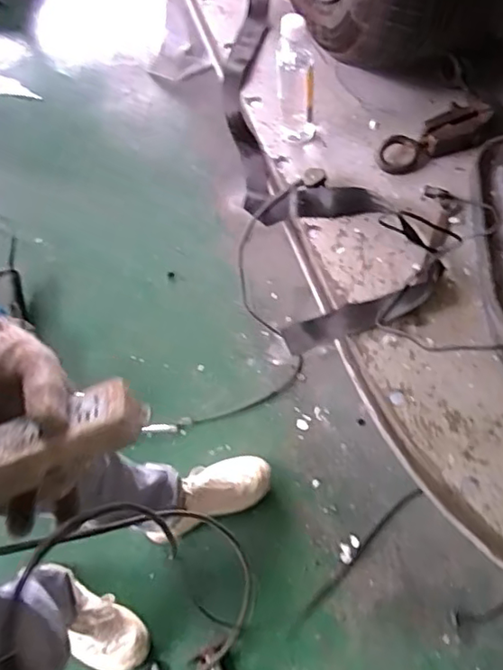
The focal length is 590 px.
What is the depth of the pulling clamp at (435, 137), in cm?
99.1
